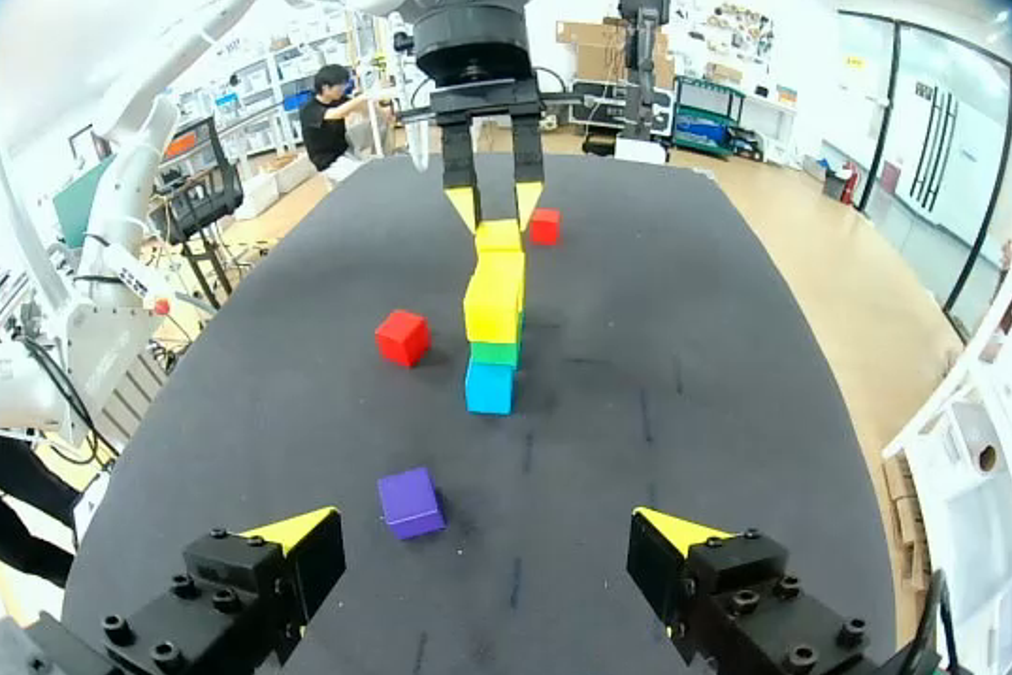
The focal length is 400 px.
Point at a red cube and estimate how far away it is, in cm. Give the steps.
Pixel: (402, 336)
Opposite edges: (392, 360), (415, 313)
Span in the image = √((415 - 392)² + (360 - 313)²) = 52 px
Physical span ≈ 4.2 cm
Distance = focal length × physical span / span in the image = 400 × 4.2 / 52 = 32.3 cm
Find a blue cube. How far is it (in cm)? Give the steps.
Pixel: (490, 379)
Opposite edges: (487, 413), (490, 364)
Span in the image = √((490 - 487)² + (413 - 364)²) = 49 px
Physical span ≈ 3.5 cm
Distance = focal length × physical span / span in the image = 400 × 3.5 / 49 = 28.6 cm
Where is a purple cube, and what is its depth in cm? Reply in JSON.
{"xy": [406, 493], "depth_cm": 21.2}
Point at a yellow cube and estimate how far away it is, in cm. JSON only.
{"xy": [494, 236], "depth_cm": 26.8}
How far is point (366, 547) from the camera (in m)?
0.219
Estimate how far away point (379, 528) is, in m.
0.227
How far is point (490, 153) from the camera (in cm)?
67.6
